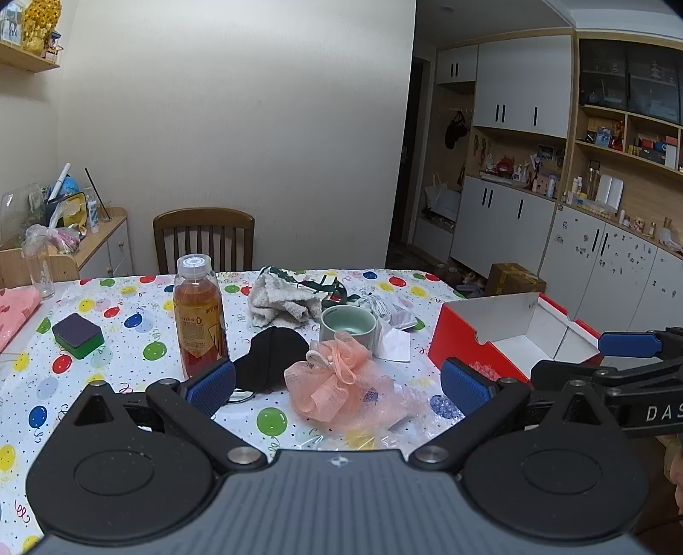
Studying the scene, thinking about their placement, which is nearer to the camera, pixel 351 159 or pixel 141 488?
pixel 141 488

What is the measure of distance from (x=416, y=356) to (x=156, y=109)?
1.307 meters

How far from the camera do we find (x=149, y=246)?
125.0cm

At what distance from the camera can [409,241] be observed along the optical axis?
3.546m

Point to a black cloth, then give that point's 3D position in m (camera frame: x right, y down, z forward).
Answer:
[272, 353], at (-0.098, 0.104, 0.467)

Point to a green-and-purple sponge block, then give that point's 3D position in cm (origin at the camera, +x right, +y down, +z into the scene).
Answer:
(78,334), at (-45.9, 8.8, 42.2)

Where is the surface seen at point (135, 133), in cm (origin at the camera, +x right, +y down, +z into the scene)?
(-84.0, -62.4, 102.0)

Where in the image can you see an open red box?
(503,337)

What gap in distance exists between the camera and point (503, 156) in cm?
253.2

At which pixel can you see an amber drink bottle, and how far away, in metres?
(198,315), 0.370 metres

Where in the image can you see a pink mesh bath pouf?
[337,375]

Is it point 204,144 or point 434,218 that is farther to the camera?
point 434,218

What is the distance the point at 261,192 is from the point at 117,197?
0.658m

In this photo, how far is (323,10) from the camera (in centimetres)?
104.6

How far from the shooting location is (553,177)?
73.87 inches

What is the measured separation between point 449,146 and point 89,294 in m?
3.446

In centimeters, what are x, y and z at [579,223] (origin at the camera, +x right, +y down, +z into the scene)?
(160.1, -40.1, 164.4)

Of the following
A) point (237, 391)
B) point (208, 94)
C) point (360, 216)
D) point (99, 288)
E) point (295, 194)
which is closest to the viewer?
point (237, 391)

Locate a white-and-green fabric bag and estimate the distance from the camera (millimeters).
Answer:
(328, 288), 710 millimeters

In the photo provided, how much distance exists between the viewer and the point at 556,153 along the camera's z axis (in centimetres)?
200.6

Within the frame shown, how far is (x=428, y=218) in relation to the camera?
326.6 cm

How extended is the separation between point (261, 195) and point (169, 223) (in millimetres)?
429

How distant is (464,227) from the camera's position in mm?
2730
